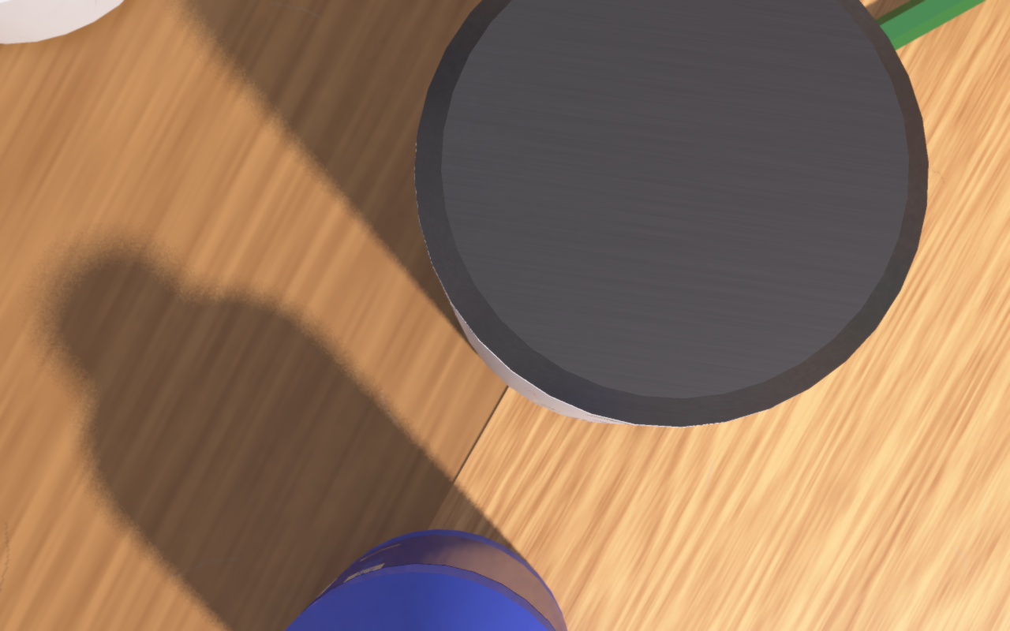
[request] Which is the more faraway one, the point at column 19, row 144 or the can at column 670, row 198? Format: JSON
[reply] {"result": "point at column 19, row 144"}
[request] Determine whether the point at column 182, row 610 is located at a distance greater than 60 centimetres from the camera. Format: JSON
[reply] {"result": false}
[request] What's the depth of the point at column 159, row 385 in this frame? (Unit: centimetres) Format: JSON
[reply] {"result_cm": 30.3}
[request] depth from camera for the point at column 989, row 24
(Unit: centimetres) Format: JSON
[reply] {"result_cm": 30.8}
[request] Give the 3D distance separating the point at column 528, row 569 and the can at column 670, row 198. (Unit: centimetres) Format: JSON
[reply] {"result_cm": 11.6}
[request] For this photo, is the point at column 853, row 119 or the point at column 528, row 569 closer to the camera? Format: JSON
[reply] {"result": "point at column 853, row 119"}
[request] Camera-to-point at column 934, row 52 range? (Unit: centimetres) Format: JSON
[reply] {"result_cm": 30.7}
